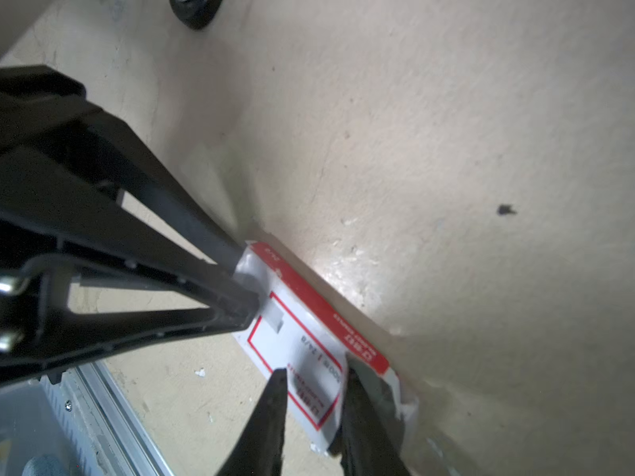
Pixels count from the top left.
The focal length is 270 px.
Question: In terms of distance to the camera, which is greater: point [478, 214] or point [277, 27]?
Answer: Point [277, 27].

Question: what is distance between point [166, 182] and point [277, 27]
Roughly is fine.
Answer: ~8cm.

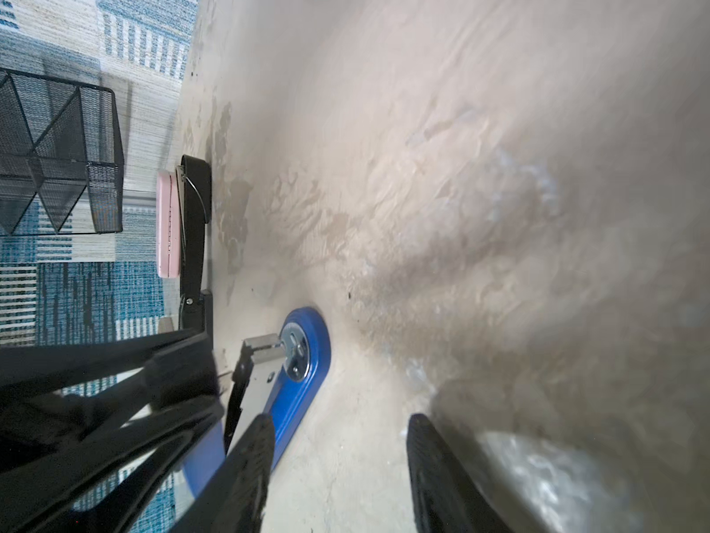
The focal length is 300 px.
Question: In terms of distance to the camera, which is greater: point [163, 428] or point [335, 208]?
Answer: Point [335, 208].

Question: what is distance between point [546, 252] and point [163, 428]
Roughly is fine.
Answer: ~13cm.

